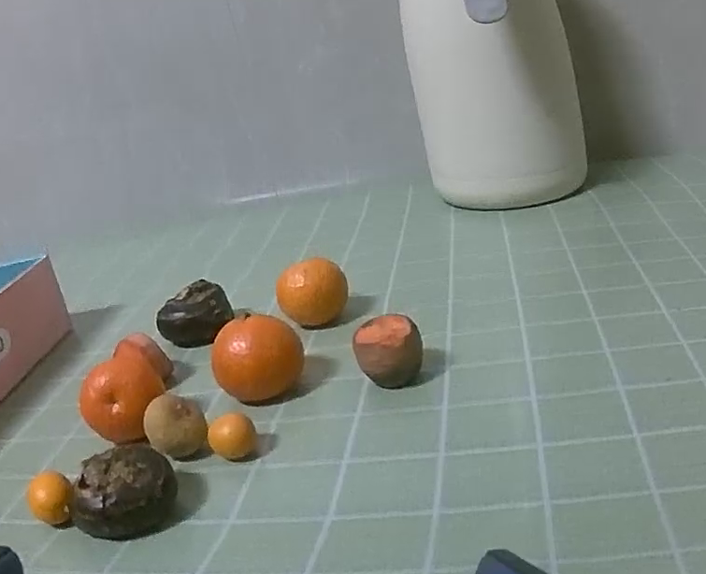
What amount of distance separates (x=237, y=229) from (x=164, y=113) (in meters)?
0.155

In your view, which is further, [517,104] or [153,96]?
[153,96]

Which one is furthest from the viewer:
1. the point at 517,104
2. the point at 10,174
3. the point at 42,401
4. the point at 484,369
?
the point at 10,174

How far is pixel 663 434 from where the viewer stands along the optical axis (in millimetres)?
231

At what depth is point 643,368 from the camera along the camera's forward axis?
0.275m

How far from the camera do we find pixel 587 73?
0.581 meters

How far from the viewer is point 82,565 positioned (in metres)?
0.218

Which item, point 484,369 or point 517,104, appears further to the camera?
point 517,104

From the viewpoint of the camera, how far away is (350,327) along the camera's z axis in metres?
0.371

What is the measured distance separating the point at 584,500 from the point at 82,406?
0.697ft

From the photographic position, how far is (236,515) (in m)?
0.234

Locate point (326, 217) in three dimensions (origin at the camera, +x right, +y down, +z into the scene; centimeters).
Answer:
(-2.1, -5.9, 58.7)

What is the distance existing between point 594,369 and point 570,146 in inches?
10.53

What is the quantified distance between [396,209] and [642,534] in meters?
0.410

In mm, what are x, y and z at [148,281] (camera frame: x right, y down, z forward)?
(-159, -6, 531)

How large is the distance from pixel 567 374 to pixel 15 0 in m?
0.667

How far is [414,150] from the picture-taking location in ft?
2.093

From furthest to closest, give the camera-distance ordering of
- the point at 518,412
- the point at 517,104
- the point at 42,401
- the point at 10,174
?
1. the point at 10,174
2. the point at 517,104
3. the point at 42,401
4. the point at 518,412

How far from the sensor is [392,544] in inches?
8.09

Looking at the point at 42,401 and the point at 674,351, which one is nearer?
the point at 674,351

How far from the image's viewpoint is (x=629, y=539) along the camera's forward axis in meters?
0.185

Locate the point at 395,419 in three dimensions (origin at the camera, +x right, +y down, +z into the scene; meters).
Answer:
(0.017, 0.053, 0.278)

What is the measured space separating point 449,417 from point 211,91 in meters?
0.482
